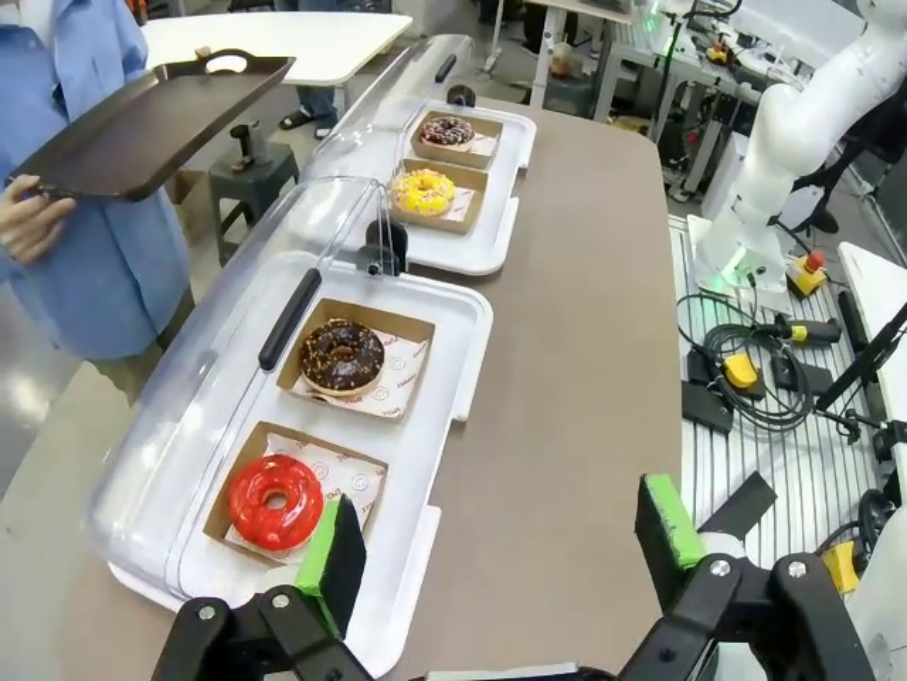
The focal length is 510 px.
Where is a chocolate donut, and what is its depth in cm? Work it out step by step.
Pixel: (342, 358)
Edges: (302, 345), (380, 371)
Apparent size = sqrt((380 - 302)**2 + (371 - 345)**2) = 82 px
Actual size ~ 9.1 cm
Depth = focal length * actual size / apparent size = 510 * 9.1 / 82 = 56.6 cm
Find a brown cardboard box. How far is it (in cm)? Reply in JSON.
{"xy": [252, 450], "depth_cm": 48.0}
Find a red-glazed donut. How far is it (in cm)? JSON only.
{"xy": [281, 528], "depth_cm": 42.0}
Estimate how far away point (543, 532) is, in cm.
47.9
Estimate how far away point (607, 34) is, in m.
2.123
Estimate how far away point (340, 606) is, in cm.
10.6
